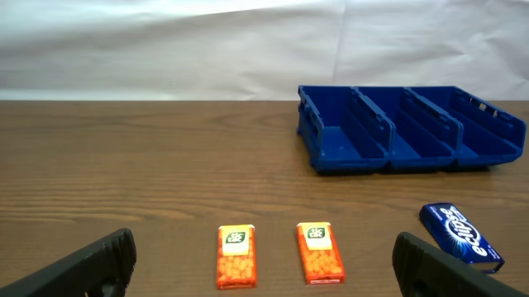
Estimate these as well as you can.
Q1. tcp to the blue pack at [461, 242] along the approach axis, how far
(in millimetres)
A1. 140 millimetres

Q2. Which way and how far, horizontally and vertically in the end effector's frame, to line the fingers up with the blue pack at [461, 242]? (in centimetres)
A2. 19.7 centimetres right and 13.0 centimetres down

